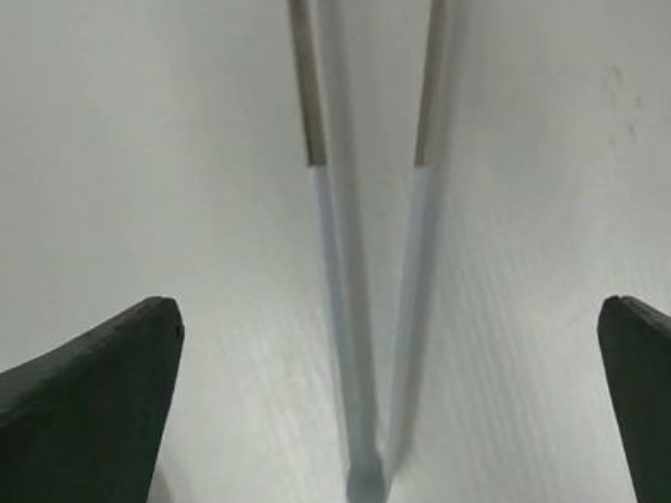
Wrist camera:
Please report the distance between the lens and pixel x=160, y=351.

14.0 cm

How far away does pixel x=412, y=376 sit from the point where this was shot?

31.2 cm

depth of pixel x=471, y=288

30.1 cm

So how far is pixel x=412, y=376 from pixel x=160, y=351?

18.7 cm

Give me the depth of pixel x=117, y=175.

33.2 cm

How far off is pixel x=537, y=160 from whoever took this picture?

28.9 cm

